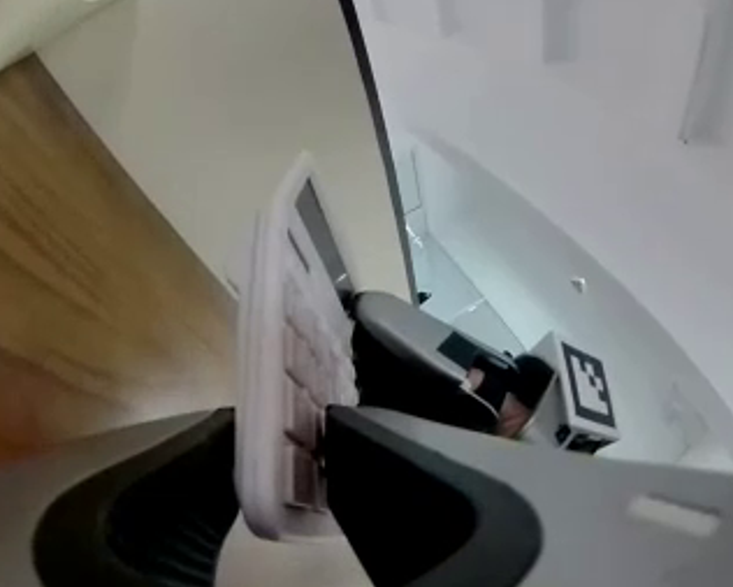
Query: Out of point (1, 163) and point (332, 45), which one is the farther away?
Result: point (332, 45)
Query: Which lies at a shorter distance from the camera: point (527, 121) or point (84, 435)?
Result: point (84, 435)
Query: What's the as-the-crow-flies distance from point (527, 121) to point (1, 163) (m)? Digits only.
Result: 3.260
